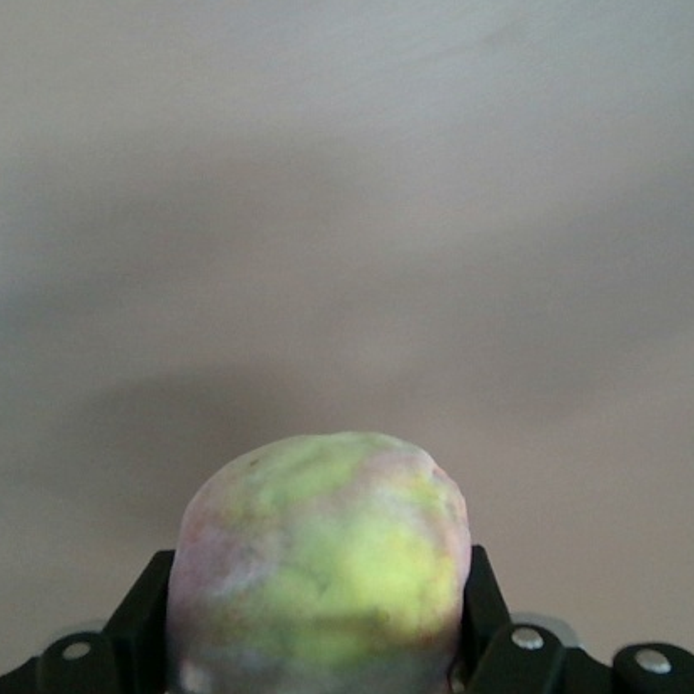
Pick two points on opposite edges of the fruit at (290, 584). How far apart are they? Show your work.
Physical size ≈ 6.0 cm
Edge pixels: (170, 584), (462, 584)
Apparent size = 462 - 170 = 292 px
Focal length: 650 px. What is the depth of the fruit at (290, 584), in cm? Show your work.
Distance from the camera = focal length * physical size / apparent size = 650 * 6.0 / 292 = 13.4 cm
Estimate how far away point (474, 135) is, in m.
0.245
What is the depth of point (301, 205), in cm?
24.6
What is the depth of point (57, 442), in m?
0.265
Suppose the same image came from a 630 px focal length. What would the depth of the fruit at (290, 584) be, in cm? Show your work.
Distance from the camera = focal length * physical size / apparent size = 630 * 6.0 / 292 = 12.9 cm
